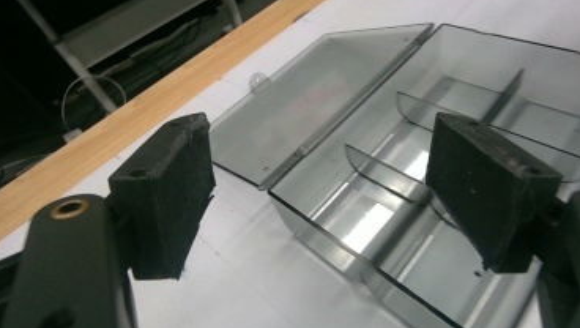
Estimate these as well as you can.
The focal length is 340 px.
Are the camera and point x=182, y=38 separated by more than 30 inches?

Yes

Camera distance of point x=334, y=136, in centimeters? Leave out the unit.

20.6

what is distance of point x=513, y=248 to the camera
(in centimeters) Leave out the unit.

7.6

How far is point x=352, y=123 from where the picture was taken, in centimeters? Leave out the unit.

21.3

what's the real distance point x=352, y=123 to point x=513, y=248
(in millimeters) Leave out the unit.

145

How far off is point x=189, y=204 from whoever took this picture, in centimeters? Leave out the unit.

9.2

